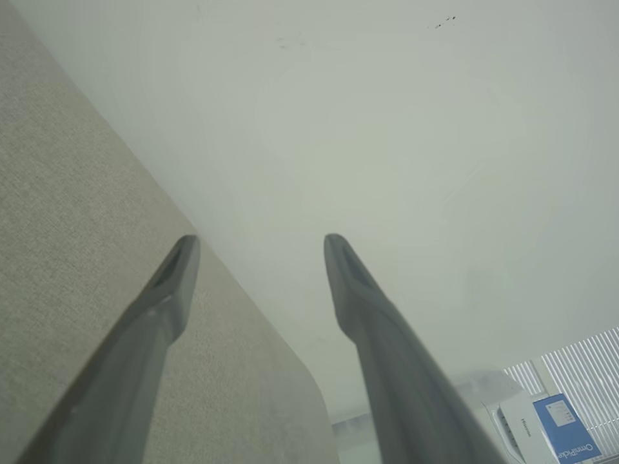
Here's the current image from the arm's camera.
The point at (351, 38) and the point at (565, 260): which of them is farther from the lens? The point at (565, 260)
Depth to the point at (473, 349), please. Approx. 104.1 centimeters
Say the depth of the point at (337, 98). Approx. 56.6 centimeters
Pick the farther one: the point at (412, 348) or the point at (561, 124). The point at (561, 124)
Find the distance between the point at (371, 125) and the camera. Approx. 60.8 centimeters
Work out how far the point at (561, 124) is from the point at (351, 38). Approx. 49.1 centimeters
